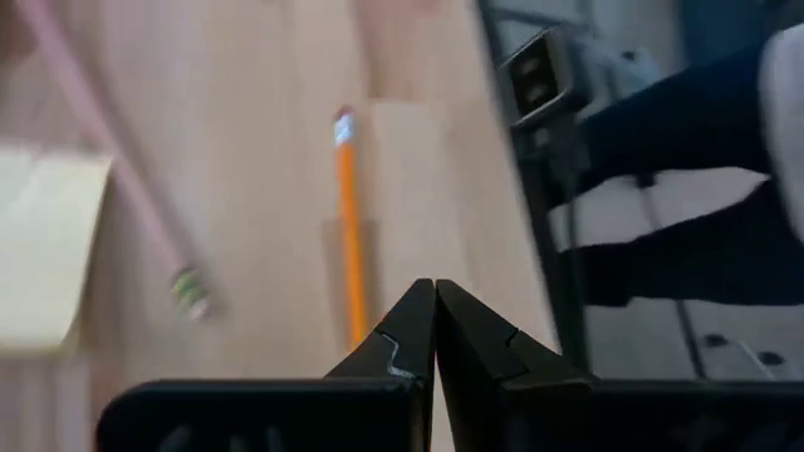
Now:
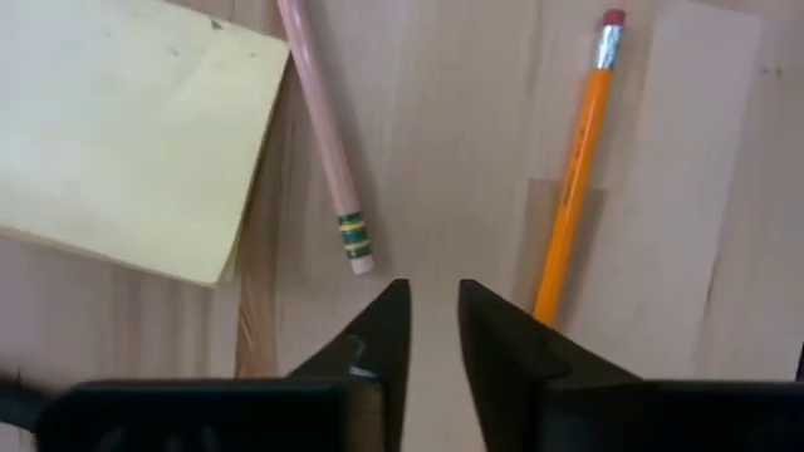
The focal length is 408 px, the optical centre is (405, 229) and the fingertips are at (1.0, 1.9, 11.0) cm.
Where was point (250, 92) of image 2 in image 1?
[78, 195]
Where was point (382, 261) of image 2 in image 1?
[217, 304]
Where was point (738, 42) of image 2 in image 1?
[424, 118]
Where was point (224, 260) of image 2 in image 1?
[70, 321]
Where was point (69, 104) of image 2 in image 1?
out of view
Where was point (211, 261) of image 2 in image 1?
[58, 319]
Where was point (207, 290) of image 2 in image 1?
[51, 368]
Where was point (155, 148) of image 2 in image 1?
out of view
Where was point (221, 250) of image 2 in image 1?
[65, 316]
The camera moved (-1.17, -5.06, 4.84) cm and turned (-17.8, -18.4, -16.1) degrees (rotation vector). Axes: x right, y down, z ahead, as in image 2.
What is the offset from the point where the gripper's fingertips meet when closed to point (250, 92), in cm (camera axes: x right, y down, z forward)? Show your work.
Match in image 1: (78, 195)
Lens distortion: small
Corrected for the turn = (78, 195) rotated by (17.8, 18.4, 16.1) degrees = (269, 10)
Parallax in y = 10 − 92 = -82 px
Pixels from centre = 10 − 229 = -219 px
Depth = (focal length × move down − pixels from centre × move ahead) ÷ parallax = (408 × (-5.06) − (-219) × 4.84) ÷ (-82) = (-2064.48 − (-1059.96)) ÷ (-82) = -1004.52 ÷ (-82) = 12.3 cm
Right of the camera = (x − centre x) × depth ÷ focal length = (250 − 405) × 12.3 ÷ 408 = -4.7 cm
Down from the camera = (y − centre y) × depth ÷ focal length = (92 − 229) × 12.3 ÷ 408 = -4.1 cm
From the fingertips = (right, down, depth) − fingertips = (-4.7, -4.1, 12.3) − (1.0, 1.9, 11.0) = (-5.7, -6.0, 1.3) cm
Would the fingertips close on that exact spot? no
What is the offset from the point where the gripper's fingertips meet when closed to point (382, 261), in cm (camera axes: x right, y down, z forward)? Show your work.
Match in image 1: (217, 304)
Lens distortion: small
Corrected for the turn = (217, 304) rotated by (17.8, 18.4, 16.1) degrees = (363, 143)
Parallax in y = 143 − 261 = -118 px
Pixels from centre = 143 − 229 = -86 px
Depth = (focal length × move down − pixels from centre × move ahead) ÷ parallax = (408 × (-5.06) − (-86) × 4.84) ÷ (-118) = (-2064.48 − (-416.24)) ÷ (-118) = -1648.24 ÷ (-118) = 14.0 cm
Right of the camera = (x − centre x) × depth ÷ focal length = (382 − 405) × 14.0 ÷ 408 = -0.8 cm
Down from the camera = (y − centre y) × depth ÷ focal length = (261 − 229) × 14.0 ÷ 408 = 1.1 cm
From the fingertips = (right, down, depth) − fingertips = (-0.8, 1.1, 14.0) − (1.0, 1.9, 11.0) = (-1.8, -0.8, 3.0) cm
Would the fingertips close on that exact spot? no
